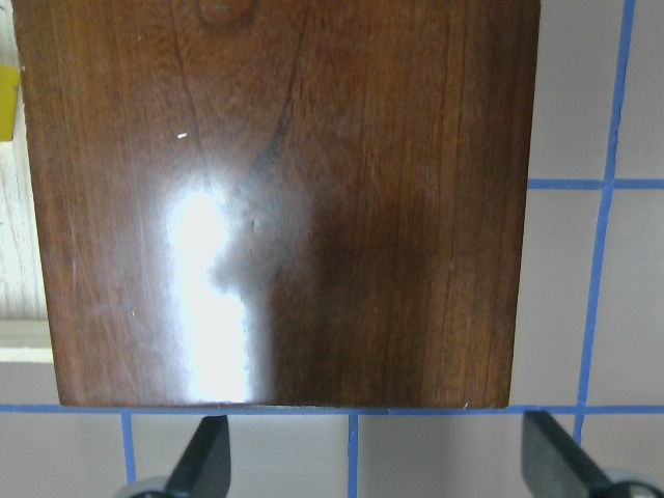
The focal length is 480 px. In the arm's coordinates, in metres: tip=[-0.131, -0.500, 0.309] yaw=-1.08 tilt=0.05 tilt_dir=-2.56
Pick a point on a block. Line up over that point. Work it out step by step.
Block: at (7, 100)
Where the gripper would land: (357, 322)
Gap right in the image ≈ -0.228 m
Gap up in the image ≈ 0.135 m
Image right, in the arm's axes = (cos(yaw), sin(yaw)) = (cos(-1.08), sin(-1.08)) = (0.471, -0.882)
Image up, in the arm's axes = (-sin(yaw), cos(yaw)) = (0.882, 0.471)
Move = gap right · image right + gap up · image up = -0.228 · (0.471, -0.882) + 0.135 · (0.882, 0.471) = (0.012, 0.265) m
Target = tip + move = (-0.131, -0.500) + (0.012, 0.265) = (-0.119, -0.235) m
Length of the move = √(0.012² + 0.265²) = 0.265 m
Lined up to begin with (within 0.02 m)? 0.265 ≥ 0.02, so no
